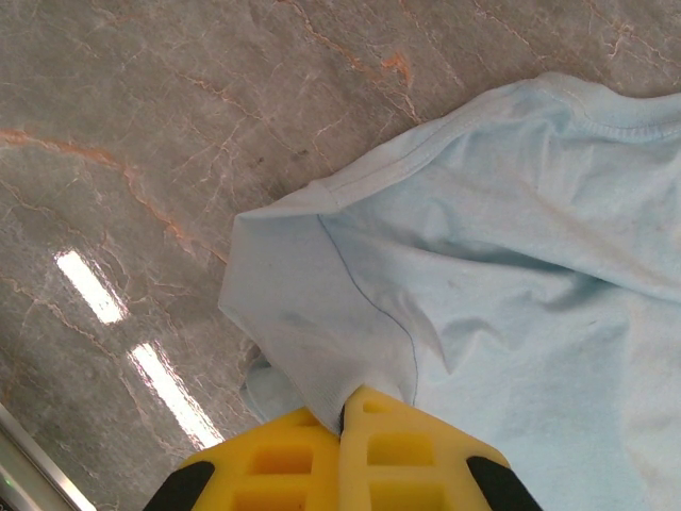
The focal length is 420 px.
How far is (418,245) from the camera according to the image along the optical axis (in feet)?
0.790

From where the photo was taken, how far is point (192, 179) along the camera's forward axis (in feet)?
0.708

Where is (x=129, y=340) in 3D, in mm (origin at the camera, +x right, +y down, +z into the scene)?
(-109, 44, 220)

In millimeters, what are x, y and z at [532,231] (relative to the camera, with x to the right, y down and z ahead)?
(114, -14, 241)

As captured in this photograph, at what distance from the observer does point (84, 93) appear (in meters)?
0.202

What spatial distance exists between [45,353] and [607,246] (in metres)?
0.322

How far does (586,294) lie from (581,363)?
44 mm

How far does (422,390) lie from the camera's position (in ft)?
0.797

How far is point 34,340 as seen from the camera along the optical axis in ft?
0.695

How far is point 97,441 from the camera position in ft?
0.732

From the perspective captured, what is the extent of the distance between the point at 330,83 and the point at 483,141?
0.303ft

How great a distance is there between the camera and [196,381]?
22.9cm

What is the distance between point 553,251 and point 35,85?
0.937 ft

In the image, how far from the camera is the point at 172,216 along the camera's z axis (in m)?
0.216

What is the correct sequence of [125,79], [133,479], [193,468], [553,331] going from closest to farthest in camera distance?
[193,468], [125,79], [133,479], [553,331]

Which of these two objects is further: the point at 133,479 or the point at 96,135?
the point at 133,479

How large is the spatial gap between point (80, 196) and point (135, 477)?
0.155 metres

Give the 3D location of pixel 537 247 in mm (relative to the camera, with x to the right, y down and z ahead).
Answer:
(118, -5, 242)

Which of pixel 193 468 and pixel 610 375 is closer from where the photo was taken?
pixel 193 468

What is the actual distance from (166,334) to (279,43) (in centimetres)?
16.4

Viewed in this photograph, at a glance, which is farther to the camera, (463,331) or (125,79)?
(463,331)

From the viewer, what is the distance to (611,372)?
25.8cm

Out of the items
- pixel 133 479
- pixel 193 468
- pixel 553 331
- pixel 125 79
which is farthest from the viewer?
pixel 553 331
